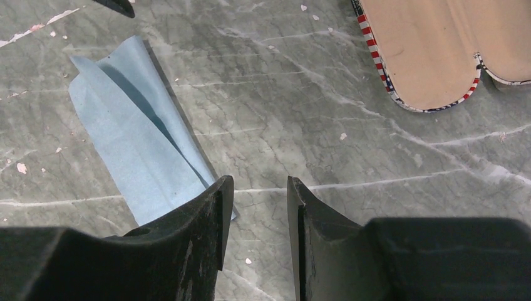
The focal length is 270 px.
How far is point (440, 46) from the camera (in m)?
0.18
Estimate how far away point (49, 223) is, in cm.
18.9
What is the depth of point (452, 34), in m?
0.18
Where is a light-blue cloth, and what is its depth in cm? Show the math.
Location: (129, 116)
Edge pixels: (95, 147), (174, 106)
Span in pixels = sqrt((174 - 95)^2 + (147 - 106)^2) = 89 px
True span: about 6.4 cm
Distance from the camera = focal length * true span / span in pixels = 270 * 6.4 / 89 = 19.4 cm
